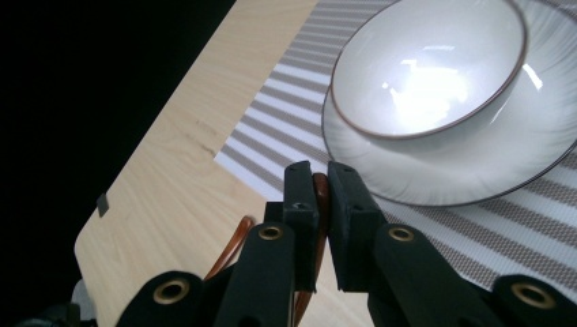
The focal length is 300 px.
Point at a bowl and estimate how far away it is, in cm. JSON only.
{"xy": [398, 61], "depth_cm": 22.3}
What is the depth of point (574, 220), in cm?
17.3
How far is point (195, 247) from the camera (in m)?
0.335
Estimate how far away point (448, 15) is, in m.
0.203
